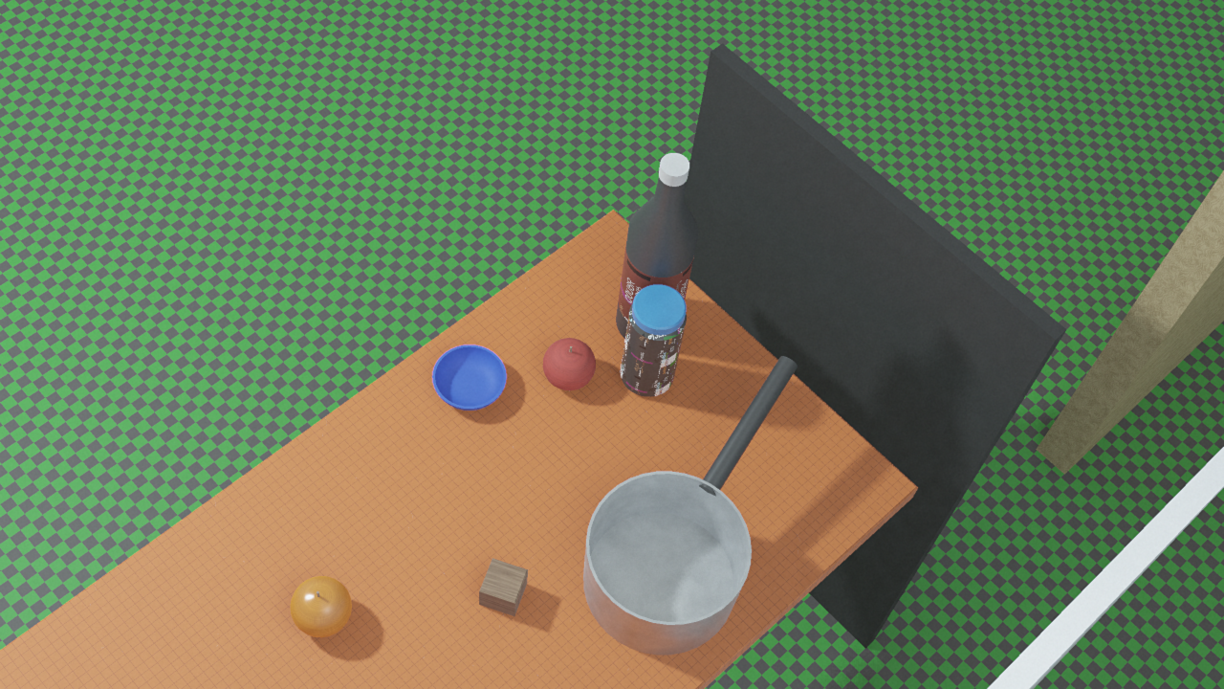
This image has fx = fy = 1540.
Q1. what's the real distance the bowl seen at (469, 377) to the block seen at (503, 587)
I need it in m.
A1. ~0.28 meters

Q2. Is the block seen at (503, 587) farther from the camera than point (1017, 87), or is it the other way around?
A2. Point (1017, 87)

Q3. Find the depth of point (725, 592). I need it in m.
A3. ~1.65 meters

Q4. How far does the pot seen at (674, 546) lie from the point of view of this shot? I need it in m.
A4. ~1.68 meters

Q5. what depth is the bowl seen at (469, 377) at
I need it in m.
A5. ~1.77 meters

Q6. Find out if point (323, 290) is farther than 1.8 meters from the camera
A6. Yep

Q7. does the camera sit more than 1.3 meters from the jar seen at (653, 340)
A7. Yep

